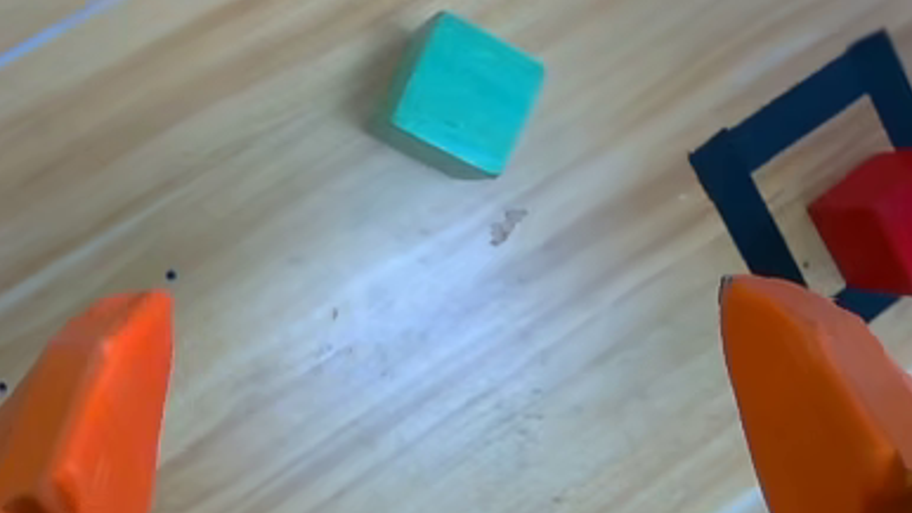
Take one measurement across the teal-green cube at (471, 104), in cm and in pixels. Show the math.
Physical size ~ 4.3 cm
Opposite edges: (400, 69), (521, 130)
Apparent size = sqrt((521 - 400)**2 + (130 - 69)**2) = 136 px
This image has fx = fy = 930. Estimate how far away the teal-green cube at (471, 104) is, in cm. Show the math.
Depth = focal length * physical size / apparent size = 930 * 4.3 / 136 = 29.4 cm
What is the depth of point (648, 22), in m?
0.35
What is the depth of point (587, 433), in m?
0.36
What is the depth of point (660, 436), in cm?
36.4
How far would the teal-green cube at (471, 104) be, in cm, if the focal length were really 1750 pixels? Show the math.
Depth = focal length * physical size / apparent size = 1750 * 4.3 / 136 = 55.3 cm
